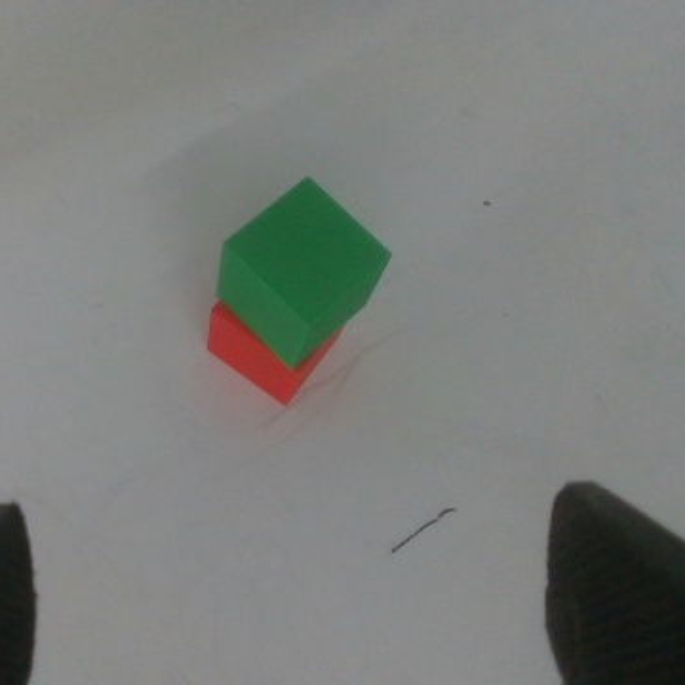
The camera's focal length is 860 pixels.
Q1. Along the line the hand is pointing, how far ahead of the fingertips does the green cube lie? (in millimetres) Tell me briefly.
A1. Along the gripper's pointing direction, the green cube lies ahead of the fingertips by 232mm.

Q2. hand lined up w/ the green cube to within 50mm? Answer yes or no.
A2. yes

